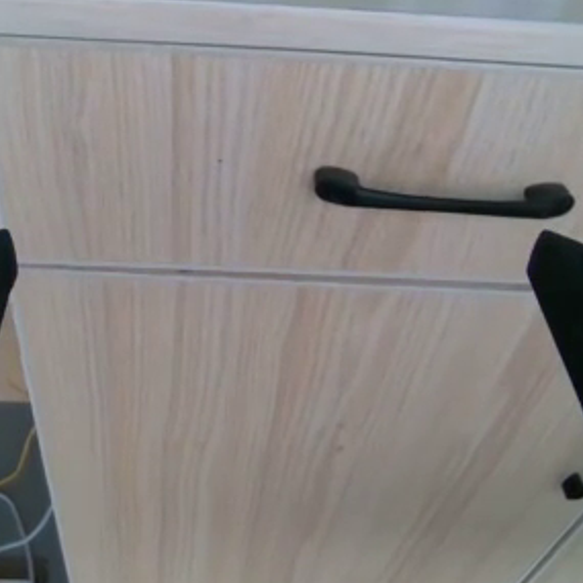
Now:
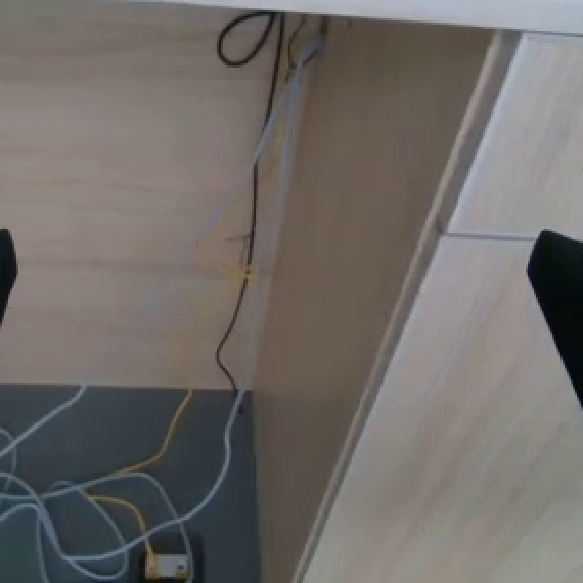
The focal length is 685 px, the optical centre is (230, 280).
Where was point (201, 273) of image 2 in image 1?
hidden
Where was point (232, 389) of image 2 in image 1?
hidden
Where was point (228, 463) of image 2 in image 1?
hidden
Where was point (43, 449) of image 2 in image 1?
out of view
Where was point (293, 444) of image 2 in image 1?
hidden
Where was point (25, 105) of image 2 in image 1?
out of view
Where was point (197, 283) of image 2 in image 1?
hidden
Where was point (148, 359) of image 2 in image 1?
[13, 374]
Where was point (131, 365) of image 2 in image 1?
out of view
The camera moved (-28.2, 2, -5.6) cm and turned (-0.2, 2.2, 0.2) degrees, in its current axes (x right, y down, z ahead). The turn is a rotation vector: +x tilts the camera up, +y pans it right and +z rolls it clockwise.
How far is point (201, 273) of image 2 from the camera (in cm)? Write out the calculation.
Same point in image 1: hidden, so can't triangulate
Estimated depth ≈ 110.9 cm
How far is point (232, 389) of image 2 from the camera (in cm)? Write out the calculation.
Same point in image 1: hidden, so can't triangulate
Estimated depth ≈ 130.4 cm
